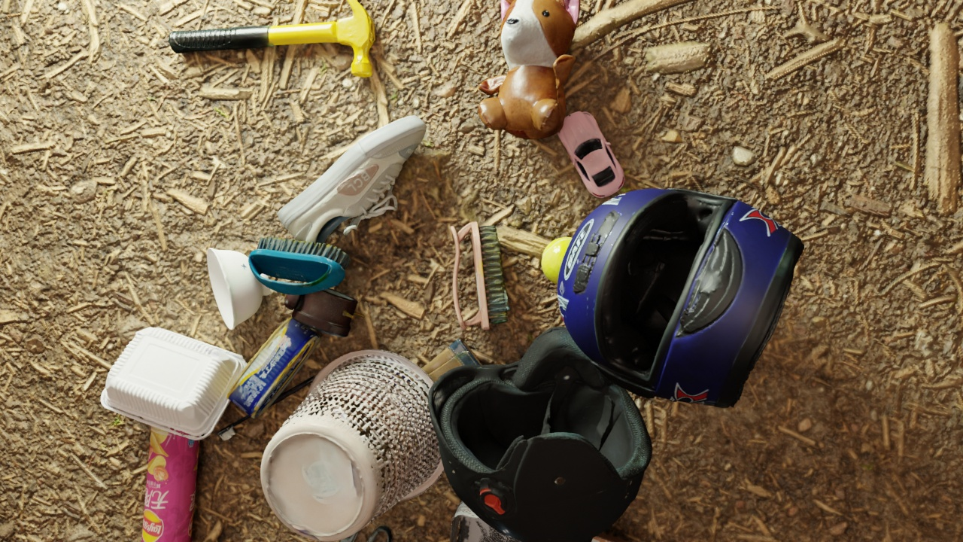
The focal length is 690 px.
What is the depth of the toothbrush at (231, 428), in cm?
101.5
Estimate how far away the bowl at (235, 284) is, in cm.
98.0
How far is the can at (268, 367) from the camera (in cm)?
97.6
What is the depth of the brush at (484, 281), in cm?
93.6
